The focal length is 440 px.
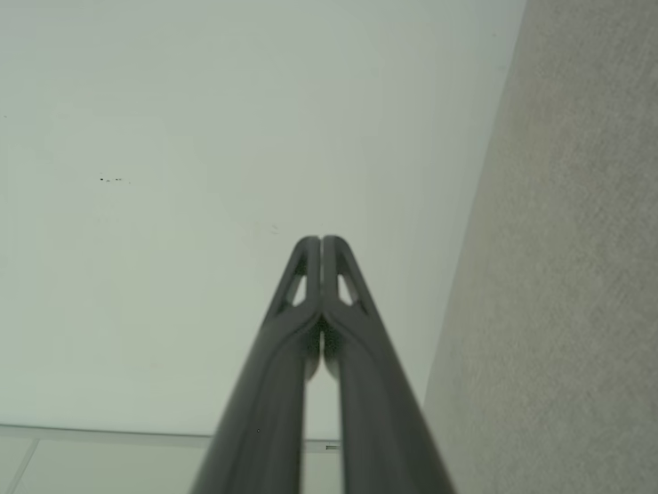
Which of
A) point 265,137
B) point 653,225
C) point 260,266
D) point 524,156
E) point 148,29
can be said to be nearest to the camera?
point 653,225

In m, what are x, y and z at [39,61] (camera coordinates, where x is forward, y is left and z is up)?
(0.530, 0.374, 0.238)

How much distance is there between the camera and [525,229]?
0.29m

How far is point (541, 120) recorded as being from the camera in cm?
26.6

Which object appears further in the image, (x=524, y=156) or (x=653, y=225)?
(x=524, y=156)

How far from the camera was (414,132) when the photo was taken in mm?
590

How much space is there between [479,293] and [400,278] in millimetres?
345

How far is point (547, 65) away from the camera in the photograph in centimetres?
25.6

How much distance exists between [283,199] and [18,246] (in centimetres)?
43.2

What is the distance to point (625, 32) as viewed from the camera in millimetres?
187

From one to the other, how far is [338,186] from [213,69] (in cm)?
23.4

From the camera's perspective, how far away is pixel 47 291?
718 mm

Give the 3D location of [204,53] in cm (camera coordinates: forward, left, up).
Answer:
(52.6, 15.6, 24.2)

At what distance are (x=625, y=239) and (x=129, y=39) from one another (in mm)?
560

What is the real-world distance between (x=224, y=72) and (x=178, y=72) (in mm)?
60

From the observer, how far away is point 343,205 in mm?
661

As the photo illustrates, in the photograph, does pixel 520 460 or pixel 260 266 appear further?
pixel 260 266

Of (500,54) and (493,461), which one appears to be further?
(500,54)

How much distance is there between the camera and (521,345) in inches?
11.79

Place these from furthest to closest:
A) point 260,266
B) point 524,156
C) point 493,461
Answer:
point 260,266
point 493,461
point 524,156

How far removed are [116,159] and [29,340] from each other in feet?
1.37

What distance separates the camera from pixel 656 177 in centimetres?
17.3

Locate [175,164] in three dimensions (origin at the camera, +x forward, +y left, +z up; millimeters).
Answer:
(617, 222, 120)
